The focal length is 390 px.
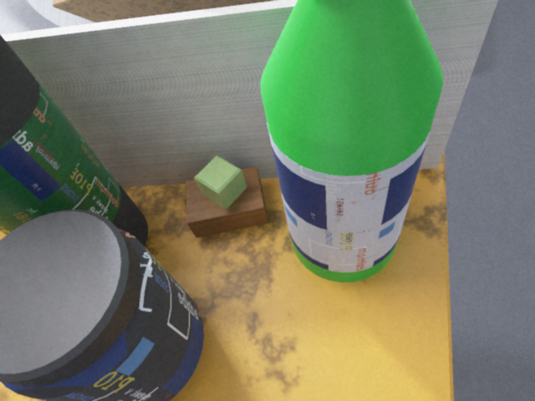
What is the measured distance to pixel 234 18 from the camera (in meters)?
0.169

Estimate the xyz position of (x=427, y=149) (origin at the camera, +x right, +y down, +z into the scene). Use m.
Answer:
(0.097, -0.031, 0.237)

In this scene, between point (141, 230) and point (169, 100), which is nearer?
point (169, 100)

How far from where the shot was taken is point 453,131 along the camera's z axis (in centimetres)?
139.8

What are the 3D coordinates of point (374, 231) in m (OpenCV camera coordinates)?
(0.048, 0.014, 0.173)

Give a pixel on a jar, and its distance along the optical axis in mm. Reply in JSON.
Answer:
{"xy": [92, 314], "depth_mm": 129}

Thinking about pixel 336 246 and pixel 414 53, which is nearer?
pixel 414 53

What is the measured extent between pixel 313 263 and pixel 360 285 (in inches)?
1.19

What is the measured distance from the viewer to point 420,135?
0.131 m

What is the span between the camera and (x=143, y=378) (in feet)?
0.523

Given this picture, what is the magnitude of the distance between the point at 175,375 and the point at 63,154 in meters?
0.113

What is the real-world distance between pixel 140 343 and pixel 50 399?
35 mm

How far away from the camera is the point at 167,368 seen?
17.2cm

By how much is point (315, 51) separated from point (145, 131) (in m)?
0.146

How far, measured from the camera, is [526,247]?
3.719 ft

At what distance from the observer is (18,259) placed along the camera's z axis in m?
0.145

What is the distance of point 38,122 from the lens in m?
0.161

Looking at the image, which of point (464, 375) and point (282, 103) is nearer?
point (282, 103)
